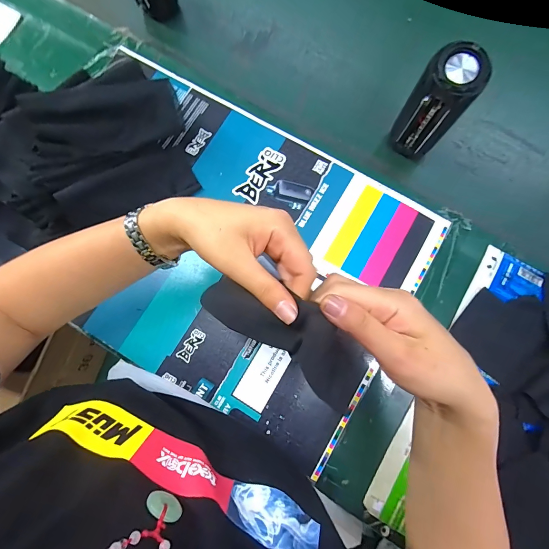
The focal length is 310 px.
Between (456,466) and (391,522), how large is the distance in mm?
186

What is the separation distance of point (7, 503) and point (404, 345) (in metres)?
0.235

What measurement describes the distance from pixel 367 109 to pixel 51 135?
41.9cm

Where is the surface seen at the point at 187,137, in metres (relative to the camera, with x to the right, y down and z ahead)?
(-0.126, -0.199, 0.455)

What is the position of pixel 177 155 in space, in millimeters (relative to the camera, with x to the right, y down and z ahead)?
(-136, -167, 442)

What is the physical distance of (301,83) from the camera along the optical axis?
1.554 feet

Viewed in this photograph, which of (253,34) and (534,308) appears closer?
(534,308)

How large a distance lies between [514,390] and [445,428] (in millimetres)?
210

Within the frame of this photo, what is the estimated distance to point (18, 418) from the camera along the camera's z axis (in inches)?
8.24

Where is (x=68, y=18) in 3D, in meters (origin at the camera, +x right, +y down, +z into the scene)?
(-0.325, -0.404, 0.496)

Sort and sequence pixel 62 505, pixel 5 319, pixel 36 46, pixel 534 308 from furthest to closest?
pixel 36 46
pixel 534 308
pixel 5 319
pixel 62 505

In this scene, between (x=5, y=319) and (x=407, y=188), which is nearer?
(x=5, y=319)

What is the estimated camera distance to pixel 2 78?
0.388 m

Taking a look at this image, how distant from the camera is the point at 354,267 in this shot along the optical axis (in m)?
0.420

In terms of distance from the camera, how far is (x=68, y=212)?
14.95 inches

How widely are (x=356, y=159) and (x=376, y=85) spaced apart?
0.421 ft

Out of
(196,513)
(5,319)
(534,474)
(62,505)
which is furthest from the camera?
(534,474)

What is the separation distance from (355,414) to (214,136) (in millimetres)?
422

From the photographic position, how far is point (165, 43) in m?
0.490

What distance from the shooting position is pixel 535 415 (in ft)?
1.203

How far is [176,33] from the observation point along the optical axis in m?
0.502

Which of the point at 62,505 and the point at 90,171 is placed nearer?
the point at 62,505

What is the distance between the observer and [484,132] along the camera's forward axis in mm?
460
